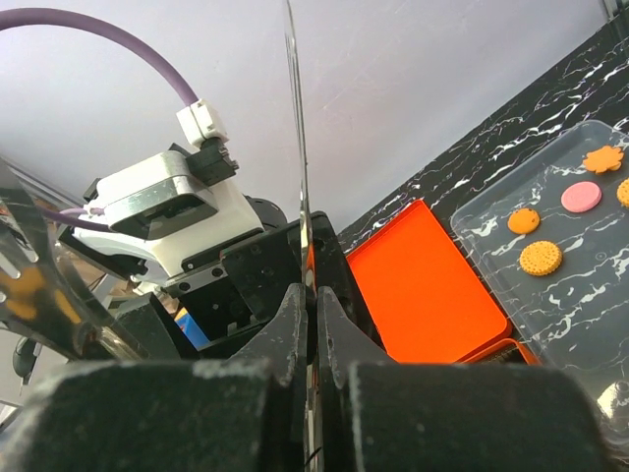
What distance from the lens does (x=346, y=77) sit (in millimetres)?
723

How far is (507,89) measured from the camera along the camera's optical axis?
757 mm

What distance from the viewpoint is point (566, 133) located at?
1.813ft

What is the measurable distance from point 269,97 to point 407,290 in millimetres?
441

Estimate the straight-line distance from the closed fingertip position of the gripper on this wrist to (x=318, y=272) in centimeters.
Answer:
4.0

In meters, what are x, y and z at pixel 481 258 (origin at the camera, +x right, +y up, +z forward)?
(0.239, -0.026, 0.563)

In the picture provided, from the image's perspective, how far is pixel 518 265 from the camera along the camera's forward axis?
51.5 cm

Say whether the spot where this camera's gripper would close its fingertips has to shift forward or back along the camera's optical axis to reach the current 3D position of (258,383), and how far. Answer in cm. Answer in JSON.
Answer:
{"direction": "back", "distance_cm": 11.1}

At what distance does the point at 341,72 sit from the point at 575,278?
0.518 metres

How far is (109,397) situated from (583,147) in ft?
2.167

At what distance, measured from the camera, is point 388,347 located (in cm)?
59.0

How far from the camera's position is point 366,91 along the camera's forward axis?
74.3 cm

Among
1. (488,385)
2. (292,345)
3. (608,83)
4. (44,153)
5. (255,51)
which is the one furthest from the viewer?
(44,153)

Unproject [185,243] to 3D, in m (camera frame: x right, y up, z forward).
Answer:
(-0.071, -0.002, 0.206)

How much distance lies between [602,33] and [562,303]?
0.497 meters

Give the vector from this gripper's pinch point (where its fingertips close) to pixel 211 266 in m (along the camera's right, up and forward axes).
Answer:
(-0.056, 0.005, 0.058)

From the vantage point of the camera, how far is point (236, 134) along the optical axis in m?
0.777

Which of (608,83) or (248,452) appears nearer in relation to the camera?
(248,452)

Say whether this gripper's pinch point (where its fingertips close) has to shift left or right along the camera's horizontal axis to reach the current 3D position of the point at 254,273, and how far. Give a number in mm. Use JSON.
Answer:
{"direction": "left", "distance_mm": 32}

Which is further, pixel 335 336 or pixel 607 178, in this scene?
pixel 607 178

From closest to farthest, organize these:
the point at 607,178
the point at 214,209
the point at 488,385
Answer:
the point at 488,385 → the point at 214,209 → the point at 607,178

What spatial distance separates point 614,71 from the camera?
0.579 meters

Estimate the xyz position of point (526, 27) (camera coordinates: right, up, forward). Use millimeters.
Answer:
(377, 387, 691)

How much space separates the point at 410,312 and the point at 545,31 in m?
0.573

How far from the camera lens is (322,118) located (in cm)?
77.1

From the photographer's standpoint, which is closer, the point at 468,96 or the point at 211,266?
the point at 211,266

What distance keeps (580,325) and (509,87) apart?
20.76 inches
